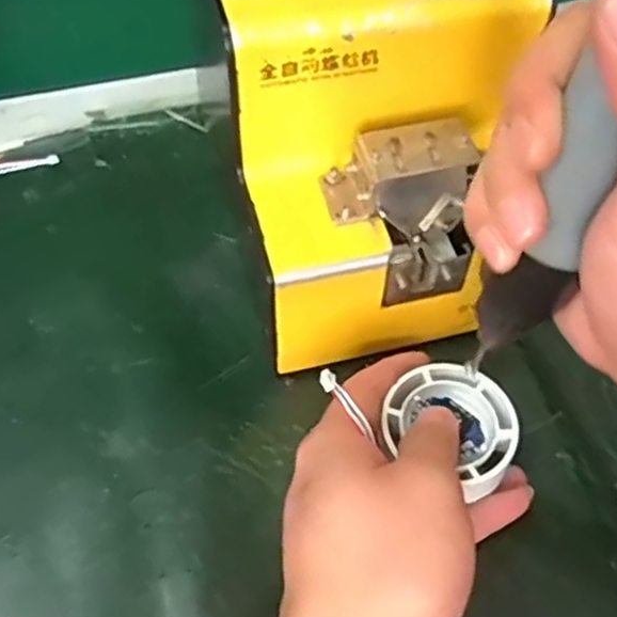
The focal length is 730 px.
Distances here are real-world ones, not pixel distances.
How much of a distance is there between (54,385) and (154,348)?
0.045 metres

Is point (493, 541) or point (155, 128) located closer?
point (493, 541)

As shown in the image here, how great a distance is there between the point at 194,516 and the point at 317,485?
8.0 centimetres

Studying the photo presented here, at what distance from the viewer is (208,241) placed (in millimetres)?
381

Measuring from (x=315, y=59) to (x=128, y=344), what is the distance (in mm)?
158

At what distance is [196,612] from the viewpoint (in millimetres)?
276

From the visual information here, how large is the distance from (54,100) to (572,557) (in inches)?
14.81

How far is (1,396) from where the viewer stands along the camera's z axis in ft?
1.096

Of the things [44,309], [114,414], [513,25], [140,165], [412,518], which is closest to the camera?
[412,518]

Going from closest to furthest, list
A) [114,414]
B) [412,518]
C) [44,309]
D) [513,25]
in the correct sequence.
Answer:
1. [412,518]
2. [513,25]
3. [114,414]
4. [44,309]

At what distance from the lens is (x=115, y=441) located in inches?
12.40

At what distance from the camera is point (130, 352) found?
1.116 feet

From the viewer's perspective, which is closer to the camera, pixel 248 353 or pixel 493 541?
pixel 493 541

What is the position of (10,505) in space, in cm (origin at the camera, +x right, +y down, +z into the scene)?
(-12.0, 8.0, 30.6)

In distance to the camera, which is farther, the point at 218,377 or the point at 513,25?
the point at 218,377

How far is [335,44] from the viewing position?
0.259m

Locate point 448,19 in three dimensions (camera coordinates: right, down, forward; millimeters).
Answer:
(50, -104, 259)

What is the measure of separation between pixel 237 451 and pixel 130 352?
0.069 meters

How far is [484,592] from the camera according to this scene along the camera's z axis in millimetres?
284

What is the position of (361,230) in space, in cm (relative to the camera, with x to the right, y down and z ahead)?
(2.1, -3.1, 28.5)

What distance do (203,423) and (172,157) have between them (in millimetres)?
165

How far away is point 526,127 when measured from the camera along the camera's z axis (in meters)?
0.189

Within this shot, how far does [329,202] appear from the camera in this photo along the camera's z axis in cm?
29.3
